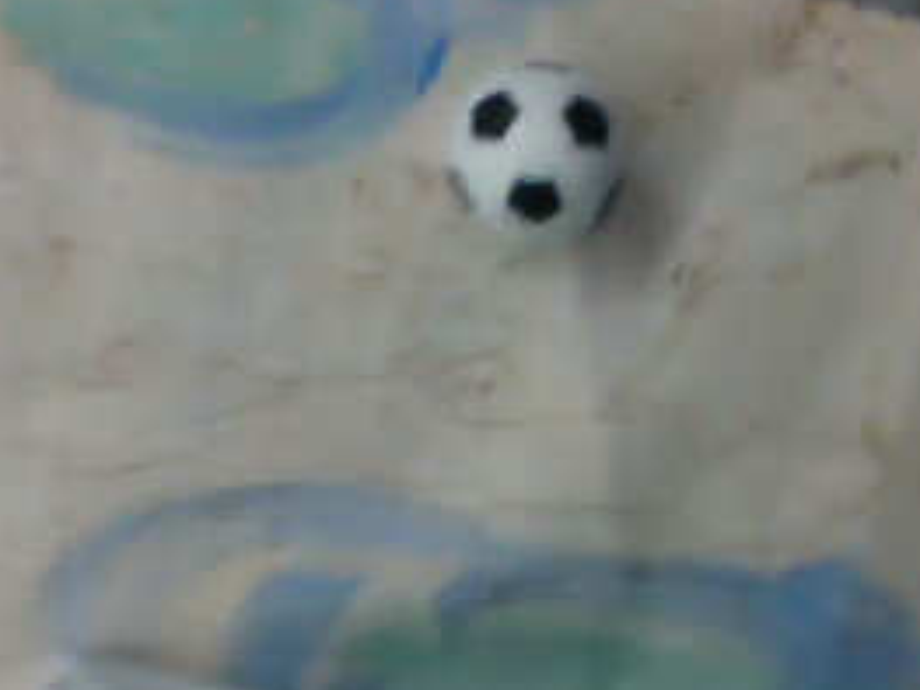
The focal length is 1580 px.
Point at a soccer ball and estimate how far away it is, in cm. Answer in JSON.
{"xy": [533, 159], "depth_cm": 29.0}
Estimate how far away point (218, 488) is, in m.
0.327
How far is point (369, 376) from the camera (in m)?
0.325
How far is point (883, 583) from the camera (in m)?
0.331
